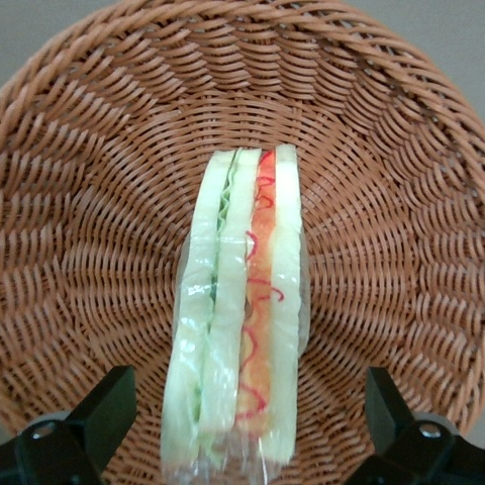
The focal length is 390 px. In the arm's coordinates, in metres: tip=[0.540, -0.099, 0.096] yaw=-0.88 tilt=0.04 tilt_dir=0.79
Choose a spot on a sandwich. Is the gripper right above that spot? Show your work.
Sandwich: pixel (240, 313)
Spot straight below the gripper: (253, 373)
Offset right in the picture: about -0.003 m
Offset up in the picture: about 0.029 m
Picture right, in the arm's axes = (cos(yaw), sin(yaw)) = (cos(-0.88), sin(-0.88)) = (0.637, -0.771)
Picture up, in the arm's axes = (-sin(yaw), cos(yaw)) = (0.771, 0.637)
Move = offset right * picture right + offset up * picture up = -0.003 * (0.637, -0.771) + 0.029 * (0.771, 0.637) = (0.020, 0.021) m
Target = tip + move = (0.540, -0.099) + (0.020, 0.021) = (0.560, -0.078) m
Distance to move = sqrt(0.020^2 + 0.021^2) = 0.029 m
Lined up (within 0.02 m)? 0.029 >= 0.02, so no
